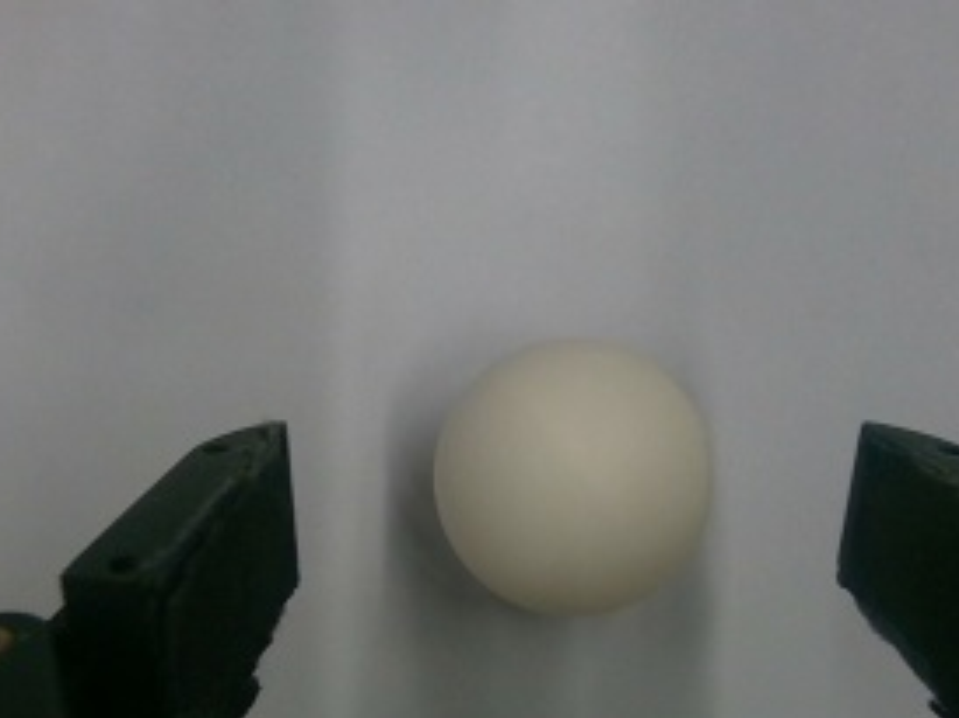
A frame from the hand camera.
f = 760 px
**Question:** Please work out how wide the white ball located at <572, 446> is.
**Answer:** 3.7 centimeters

